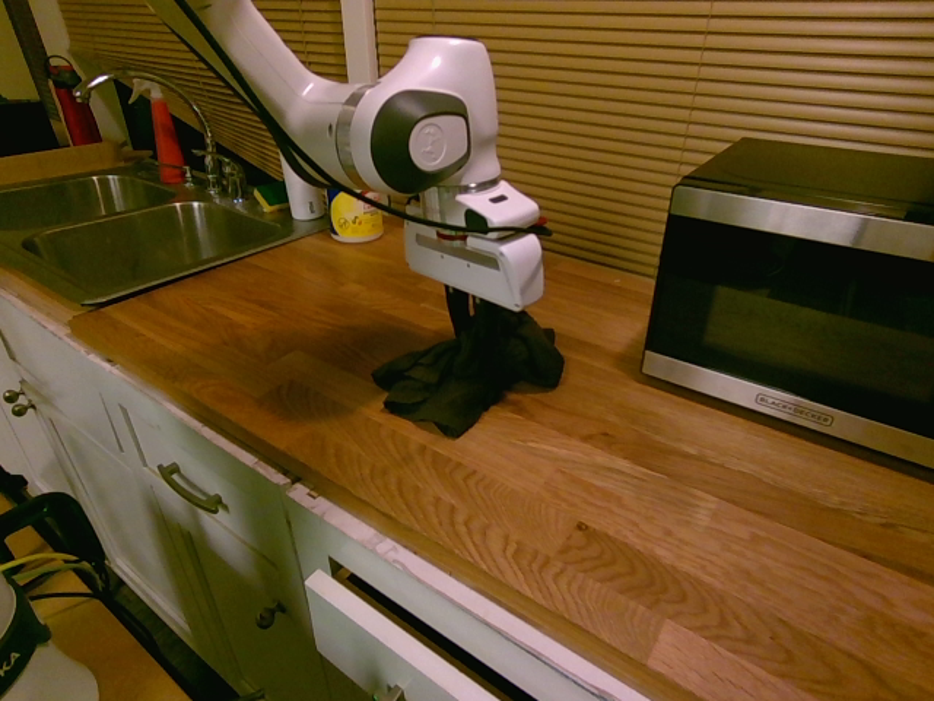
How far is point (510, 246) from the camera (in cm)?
55.6
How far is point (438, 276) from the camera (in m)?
0.671
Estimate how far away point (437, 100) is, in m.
0.484
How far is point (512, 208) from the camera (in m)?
0.559
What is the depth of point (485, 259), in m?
0.598
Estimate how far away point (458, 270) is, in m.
0.636
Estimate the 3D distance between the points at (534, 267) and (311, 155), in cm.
23.7
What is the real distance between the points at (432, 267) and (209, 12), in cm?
33.5
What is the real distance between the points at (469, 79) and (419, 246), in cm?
20.4
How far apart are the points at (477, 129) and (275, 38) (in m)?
0.191
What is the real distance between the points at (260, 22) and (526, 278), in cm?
31.8
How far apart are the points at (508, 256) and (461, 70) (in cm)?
17.1
